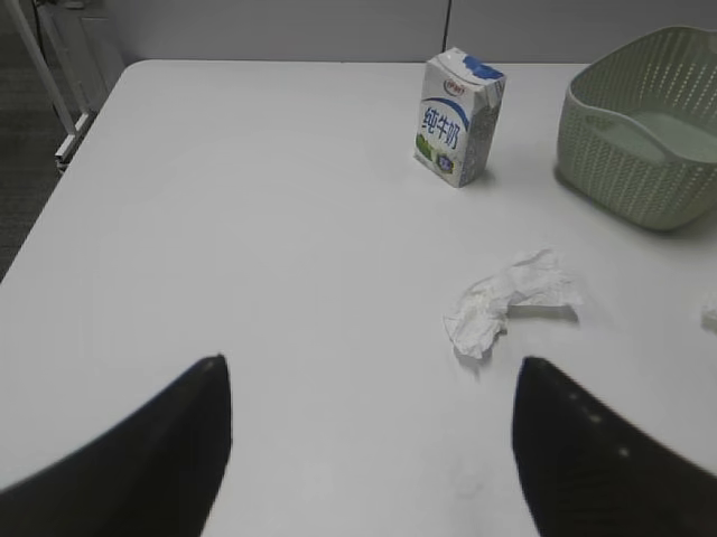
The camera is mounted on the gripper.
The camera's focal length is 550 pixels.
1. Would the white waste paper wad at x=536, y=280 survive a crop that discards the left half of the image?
yes
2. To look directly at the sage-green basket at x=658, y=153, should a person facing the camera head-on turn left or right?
left
